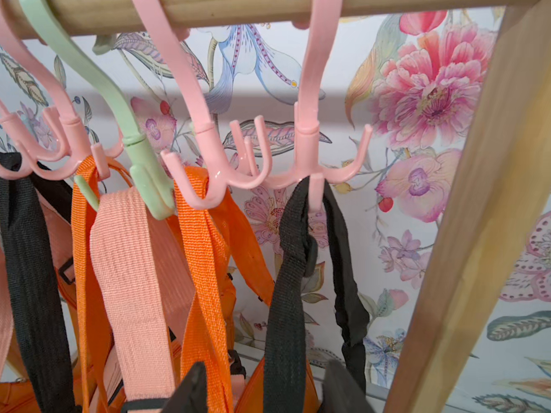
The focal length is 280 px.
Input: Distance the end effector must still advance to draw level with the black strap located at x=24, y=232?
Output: about 12.3 cm
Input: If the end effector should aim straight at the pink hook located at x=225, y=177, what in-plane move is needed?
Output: left by 2.3 cm / up by 3.8 cm
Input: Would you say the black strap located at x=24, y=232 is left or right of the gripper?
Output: left
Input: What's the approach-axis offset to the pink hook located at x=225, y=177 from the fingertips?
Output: about 8.6 cm
